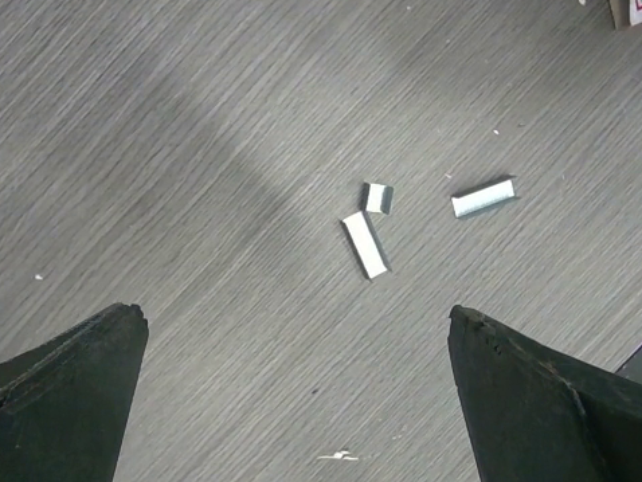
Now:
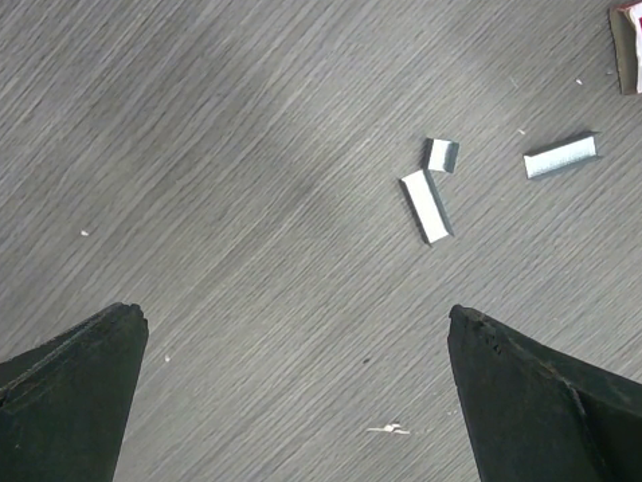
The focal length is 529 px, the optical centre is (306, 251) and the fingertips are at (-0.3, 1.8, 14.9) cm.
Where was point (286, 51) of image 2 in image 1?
[234, 105]
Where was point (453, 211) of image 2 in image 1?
[390, 248]
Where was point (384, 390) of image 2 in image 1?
[333, 418]
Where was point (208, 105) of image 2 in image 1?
[161, 154]
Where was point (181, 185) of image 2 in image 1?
[135, 230]
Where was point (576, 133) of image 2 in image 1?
[495, 177]
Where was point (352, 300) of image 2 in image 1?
[300, 333]
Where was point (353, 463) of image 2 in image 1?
out of view
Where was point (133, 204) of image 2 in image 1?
[88, 248]
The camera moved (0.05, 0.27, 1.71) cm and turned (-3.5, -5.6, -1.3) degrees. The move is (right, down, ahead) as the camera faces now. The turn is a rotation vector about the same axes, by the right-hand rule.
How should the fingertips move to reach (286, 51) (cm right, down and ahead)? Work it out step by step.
Match in image 1: (234, 105)
Lens distortion: small
Corrected for the turn = (234, 105) rotated by (3.5, 5.6, 1.3) degrees = (289, 70)
Disparity in y = 70 - 51 = 19 px
Pixels from centre = 70 - 251 = -181 px
Depth = (focal length * move down - pixels from centre * move ahead) / disparity = (529 * 0.27 - (-181) * 1.71) / 19 = (142.83 - (-309.51)) / 19 = 452.34 / 19 = 23.8 cm
Right of the camera = (x - centre x) * depth / focal length = (286 - 306) * 23.8 / 529 = -0.9 cm
Down from the camera = (y - centre y) * depth / focal length = (51 - 251) * 23.8 / 529 = -9.0 cm
From the fingertips = (right, down, depth) - fingertips = (-0.9, -9.0, 23.8) - (-0.3, 1.8, 14.9) = (-0.6, -10.8, 8.9) cm
Between the fingers? no
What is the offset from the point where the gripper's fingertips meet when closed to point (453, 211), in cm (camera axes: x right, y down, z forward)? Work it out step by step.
Match in image 1: (390, 248)
Lens distortion: small
Corrected for the turn = (390, 248) rotated by (3.5, 5.6, 1.3) degrees = (445, 218)
Disparity in x = 445 - 453 = -8 px, too small to triangulate
Depth ≈ 25.6 cm
Right of the camera = (x - centre x) * depth / focal length = (453 - 306) * 25.6 / 529 = 7.1 cm
Down from the camera = (y - centre y) * depth / focal length = (211 - 251) * 25.6 / 529 = -1.9 cm
From the fingertips = (right, down, depth) - fingertips = (7.1, -1.9, 25.6) - (-0.3, 1.8, 14.9) = (7.4, -3.7, 10.7) cm
Between the fingers? no
